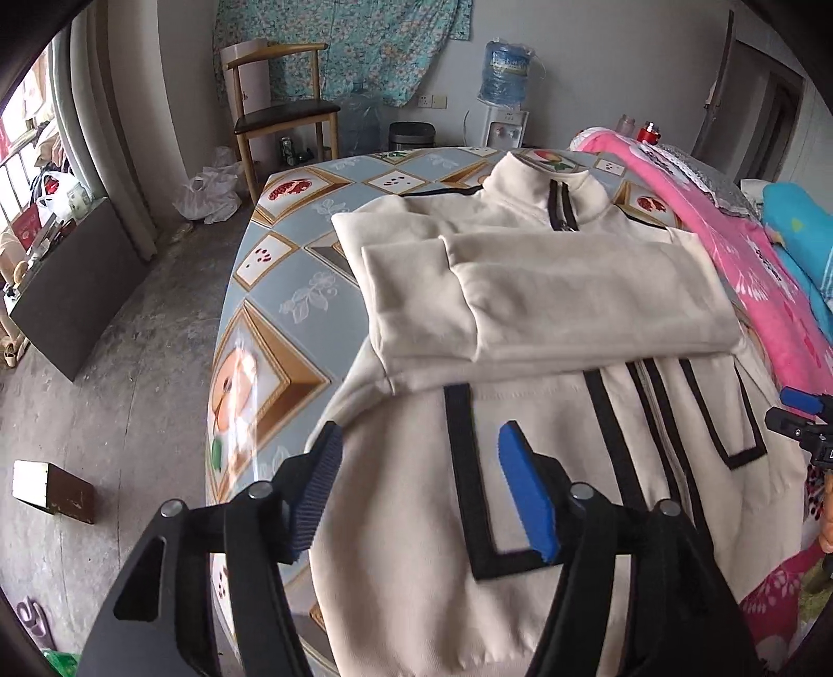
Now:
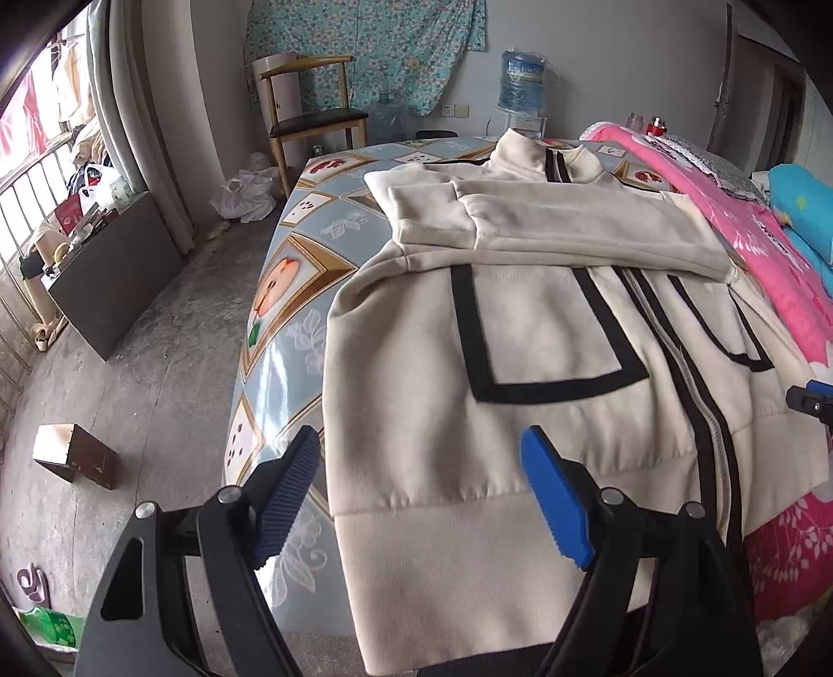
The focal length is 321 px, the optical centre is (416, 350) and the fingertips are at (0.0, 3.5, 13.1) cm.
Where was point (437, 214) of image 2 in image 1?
[426, 297]
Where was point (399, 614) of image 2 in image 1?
out of view
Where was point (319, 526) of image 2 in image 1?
out of view
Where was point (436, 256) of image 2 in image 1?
[427, 377]
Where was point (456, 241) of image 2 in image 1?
[453, 351]
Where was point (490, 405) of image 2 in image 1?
[490, 582]
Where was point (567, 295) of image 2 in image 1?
[578, 416]
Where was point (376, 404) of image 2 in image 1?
[373, 586]
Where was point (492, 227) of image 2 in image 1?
[498, 329]
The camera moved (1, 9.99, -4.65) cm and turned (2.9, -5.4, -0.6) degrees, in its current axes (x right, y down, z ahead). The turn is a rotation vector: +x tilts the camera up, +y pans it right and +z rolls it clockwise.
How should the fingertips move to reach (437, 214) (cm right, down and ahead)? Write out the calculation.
In image 1: (426, 297)
Lens distortion: too large to triangulate
Estimated depth ≈ 26.6 cm
Right of the camera ≈ 1.8 cm
Down from the camera ≈ -12.1 cm
From the fingertips = (right, down, depth) − fingertips = (1.8, -12.1, 26.6) − (0.0, 3.5, 13.1) = (1.8, -15.6, 13.5) cm
Would the fingertips close on that exact spot? no
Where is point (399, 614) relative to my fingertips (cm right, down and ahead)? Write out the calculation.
In image 1: out of view, so can't triangulate
Estimated depth ≈ 11.2 cm
Right of the camera ≈ -0.8 cm
Down from the camera ≈ 12.4 cm
From the fingertips = (right, down, depth) − fingertips = (-0.8, 12.4, 11.2) − (0.0, 3.5, 13.1) = (-0.8, 8.9, -1.9) cm
Would the fingertips close on that exact spot? no
